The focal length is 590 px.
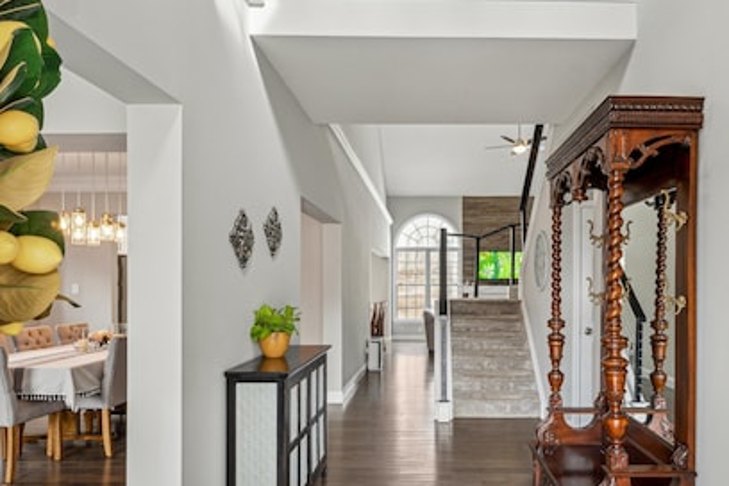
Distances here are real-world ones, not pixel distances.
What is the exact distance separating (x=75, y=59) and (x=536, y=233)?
16.8ft

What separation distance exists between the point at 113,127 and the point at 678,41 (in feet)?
10.2

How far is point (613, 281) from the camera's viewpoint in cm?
259

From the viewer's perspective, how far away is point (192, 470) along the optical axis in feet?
8.91

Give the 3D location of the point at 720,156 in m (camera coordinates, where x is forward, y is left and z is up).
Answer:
(2.31, -1.46, 0.36)

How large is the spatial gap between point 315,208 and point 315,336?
2006 millimetres

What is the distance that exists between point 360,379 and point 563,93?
5188 mm

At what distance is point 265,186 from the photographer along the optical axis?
3896 millimetres

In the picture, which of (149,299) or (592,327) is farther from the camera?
(592,327)

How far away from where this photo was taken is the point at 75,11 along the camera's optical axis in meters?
2.07

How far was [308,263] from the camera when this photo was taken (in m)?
7.18

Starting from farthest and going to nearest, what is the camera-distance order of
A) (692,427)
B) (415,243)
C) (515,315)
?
(415,243)
(515,315)
(692,427)

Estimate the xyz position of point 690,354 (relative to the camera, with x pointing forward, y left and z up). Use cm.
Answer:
(244, -144, -49)

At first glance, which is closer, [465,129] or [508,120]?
[508,120]

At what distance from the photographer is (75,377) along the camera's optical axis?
477 centimetres

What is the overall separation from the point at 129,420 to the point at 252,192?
4.89 ft

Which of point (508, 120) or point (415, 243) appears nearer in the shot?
point (508, 120)

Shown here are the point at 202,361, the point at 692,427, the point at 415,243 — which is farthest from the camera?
the point at 415,243

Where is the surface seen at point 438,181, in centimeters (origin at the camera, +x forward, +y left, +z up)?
(1336, -169, 136)

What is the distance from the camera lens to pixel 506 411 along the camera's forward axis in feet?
19.8

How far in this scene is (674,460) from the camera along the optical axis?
2.46 m

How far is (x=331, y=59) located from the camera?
3.99 m

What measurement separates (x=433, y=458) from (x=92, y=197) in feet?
21.8
